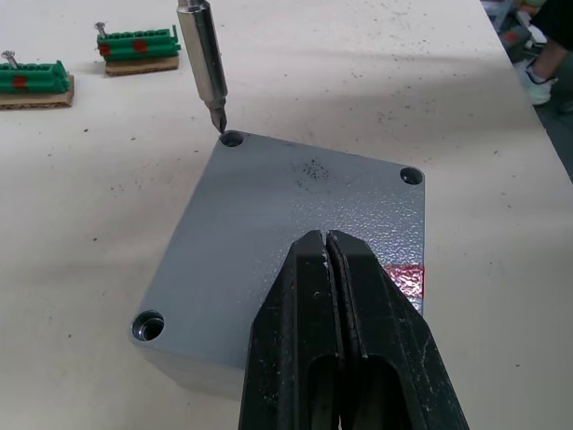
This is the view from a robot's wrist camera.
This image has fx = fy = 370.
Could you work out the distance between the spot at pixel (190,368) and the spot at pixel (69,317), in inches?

2.7 inches

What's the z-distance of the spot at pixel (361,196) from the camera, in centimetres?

11.4 centimetres

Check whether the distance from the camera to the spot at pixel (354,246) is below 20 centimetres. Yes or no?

yes

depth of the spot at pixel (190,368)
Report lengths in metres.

0.097 metres

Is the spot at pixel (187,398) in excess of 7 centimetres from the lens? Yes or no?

yes

